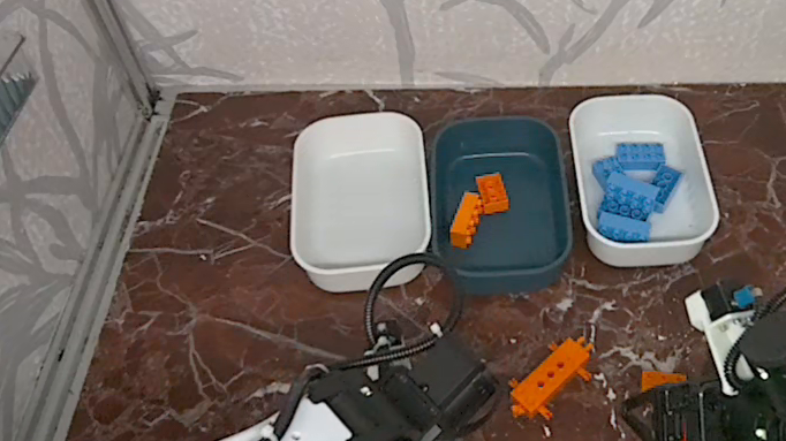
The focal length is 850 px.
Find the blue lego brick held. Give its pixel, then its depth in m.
(642, 157), 1.131 m
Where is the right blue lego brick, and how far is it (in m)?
(611, 175), 1.081 m
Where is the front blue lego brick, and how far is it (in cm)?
(664, 177), 110.4 cm
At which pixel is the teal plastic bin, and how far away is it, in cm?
(513, 251), 107.6 cm
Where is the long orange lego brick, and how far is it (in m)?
(564, 363), 0.943 m
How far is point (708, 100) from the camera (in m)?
1.226
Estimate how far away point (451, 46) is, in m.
1.217
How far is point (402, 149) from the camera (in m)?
1.123
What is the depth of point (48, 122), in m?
1.043
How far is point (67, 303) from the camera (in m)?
1.068
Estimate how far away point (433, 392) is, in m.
0.659
